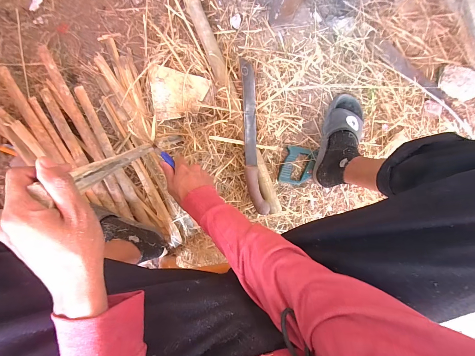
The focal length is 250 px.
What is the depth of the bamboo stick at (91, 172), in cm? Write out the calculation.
Edges: (29, 191), (154, 147)
Real span ≈ 17.9 cm
Span in the image = sqrt((154 - 29)^2 + (191 - 147)^2) = 133 px
Distance = focal length * real span / span in the image = 250 * 17.9 / 133 = 33.6 cm
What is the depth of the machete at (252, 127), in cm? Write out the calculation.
Edges: (241, 58), (260, 214)
Real span ≈ 40.4 cm
Span in the image = sqrt((260 - 241)^2 + (214 - 58)^2) = 157 px
Distance = focal length * real span / span in the image = 250 * 40.4 / 157 = 64.3 cm
